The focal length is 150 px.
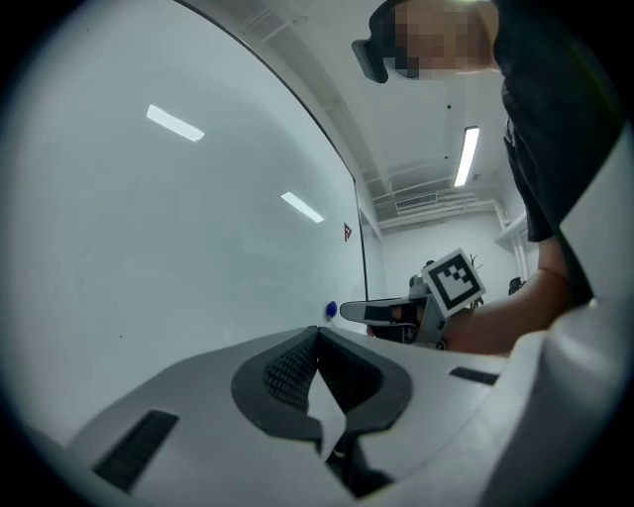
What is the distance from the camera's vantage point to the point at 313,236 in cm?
28.2

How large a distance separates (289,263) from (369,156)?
290.3cm

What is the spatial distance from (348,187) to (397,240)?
3.555 m

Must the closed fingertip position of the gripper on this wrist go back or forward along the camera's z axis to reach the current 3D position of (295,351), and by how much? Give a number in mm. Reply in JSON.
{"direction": "back", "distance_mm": 34}

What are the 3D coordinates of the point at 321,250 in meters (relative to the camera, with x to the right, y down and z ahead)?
(0.007, -0.006, 0.297)

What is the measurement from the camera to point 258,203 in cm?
18.1

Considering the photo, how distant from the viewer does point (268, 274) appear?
0.591 feet

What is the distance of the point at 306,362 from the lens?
0.277ft

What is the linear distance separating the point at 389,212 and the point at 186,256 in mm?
4058

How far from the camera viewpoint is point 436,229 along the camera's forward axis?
3.207m

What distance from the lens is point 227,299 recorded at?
13.0 cm

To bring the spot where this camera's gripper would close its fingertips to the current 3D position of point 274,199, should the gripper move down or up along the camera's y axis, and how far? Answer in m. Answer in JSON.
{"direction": "up", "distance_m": 0.132}

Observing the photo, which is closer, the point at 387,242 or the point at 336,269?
the point at 336,269

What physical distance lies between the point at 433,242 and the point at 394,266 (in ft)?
3.894

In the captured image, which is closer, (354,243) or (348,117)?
(354,243)

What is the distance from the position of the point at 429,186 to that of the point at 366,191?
1.593 meters

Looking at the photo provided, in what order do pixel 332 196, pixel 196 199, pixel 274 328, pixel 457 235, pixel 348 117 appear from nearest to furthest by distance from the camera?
1. pixel 196 199
2. pixel 274 328
3. pixel 332 196
4. pixel 348 117
5. pixel 457 235

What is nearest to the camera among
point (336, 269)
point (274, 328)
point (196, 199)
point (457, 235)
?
point (196, 199)

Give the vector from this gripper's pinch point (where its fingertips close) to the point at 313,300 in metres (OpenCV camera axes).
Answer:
(-0.015, 0.027, 0.138)

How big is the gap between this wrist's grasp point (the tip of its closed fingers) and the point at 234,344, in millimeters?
100

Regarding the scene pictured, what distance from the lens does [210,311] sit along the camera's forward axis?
114mm

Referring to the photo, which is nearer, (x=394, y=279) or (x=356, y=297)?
(x=356, y=297)

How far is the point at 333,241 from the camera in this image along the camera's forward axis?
13.78 inches

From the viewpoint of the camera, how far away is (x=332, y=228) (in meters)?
0.358

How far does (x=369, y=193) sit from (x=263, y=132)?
10.873 feet

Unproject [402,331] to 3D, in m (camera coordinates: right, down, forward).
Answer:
(0.126, 0.116, 0.190)

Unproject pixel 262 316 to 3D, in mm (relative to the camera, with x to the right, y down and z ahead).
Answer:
(-65, 73, 160)
